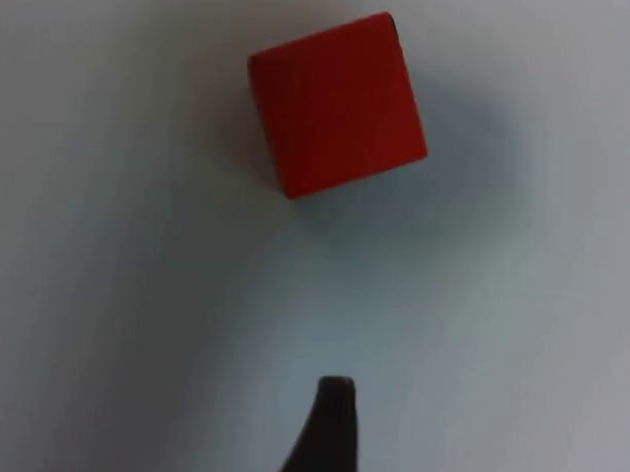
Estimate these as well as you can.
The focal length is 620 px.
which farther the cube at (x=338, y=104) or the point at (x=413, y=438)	The point at (x=413, y=438).
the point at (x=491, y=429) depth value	10.9 inches.
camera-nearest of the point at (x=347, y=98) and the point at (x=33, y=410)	The point at (x=347, y=98).
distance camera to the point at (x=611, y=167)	10.6 inches.
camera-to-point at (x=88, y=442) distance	10.2 inches.
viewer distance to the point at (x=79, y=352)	10.1 inches.
